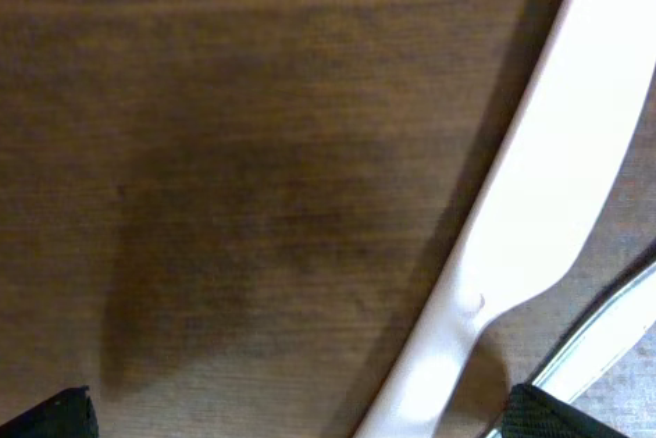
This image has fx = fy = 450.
How close are the fingertips to the spoon handle, distance-wise? Answer in a sentence.
The spoon handle is 0.070 m away.
